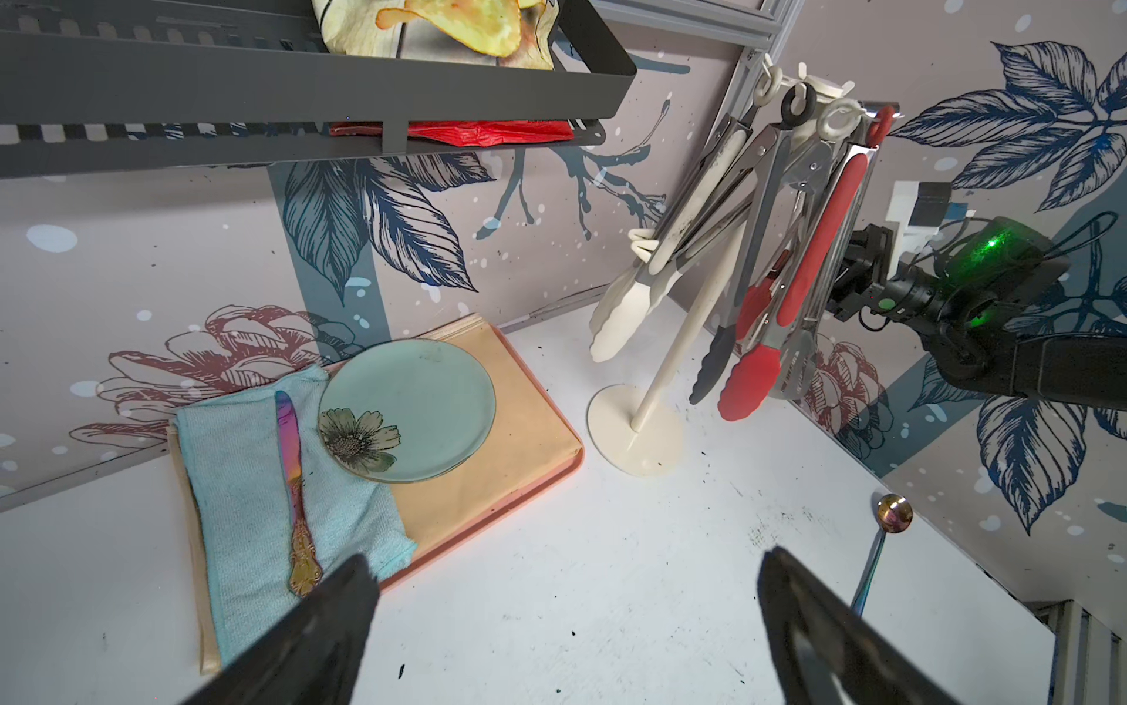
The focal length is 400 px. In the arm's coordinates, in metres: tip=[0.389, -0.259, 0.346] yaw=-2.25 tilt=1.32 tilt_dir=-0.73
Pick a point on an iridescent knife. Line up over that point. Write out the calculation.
Iridescent knife: at (303, 554)
Going straight down, the gripper lands: below the image
Offset right in the image ≈ -0.174 m
Offset up in the image ≈ 0.114 m
Image right, in the arm's axes = (cos(yaw), sin(yaw)) = (cos(-2.25), sin(-2.25)) = (-0.628, -0.778)
Image up, in the arm's axes = (-sin(yaw), cos(yaw)) = (0.778, -0.628)
Move = offset right × image right + offset up × image up = -0.174 × (-0.628, -0.778) + 0.114 × (0.778, -0.628) = (0.198, 0.064) m
Target = tip + move = (0.389, -0.259) + (0.198, 0.064) = (0.587, -0.195) m
Distance to move = √(0.198² + 0.064²) = 0.208 m
Lined up before moving (within 0.02 m)? 0.208 ≥ 0.02, so no
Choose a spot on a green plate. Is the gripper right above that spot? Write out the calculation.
Green plate: at (408, 405)
Going straight down, the gripper lands: below the image
Offset right in the image ≈ -0.126 m
Offset up in the image ≈ 0.282 m
Image right, in the arm's axes = (cos(yaw), sin(yaw)) = (cos(-2.25), sin(-2.25)) = (-0.628, -0.778)
Image up, in the arm's axes = (-sin(yaw), cos(yaw)) = (0.778, -0.628)
Move = offset right × image right + offset up × image up = -0.126 × (-0.628, -0.778) + 0.282 × (0.778, -0.628) = (0.299, -0.079) m
Target = tip + move = (0.389, -0.259) + (0.299, -0.079) = (0.688, -0.338) m
Distance to move = √(0.299² + (-0.079)²) = 0.309 m
Lined up (within 0.02 m)? 0.309 ≥ 0.02, so no
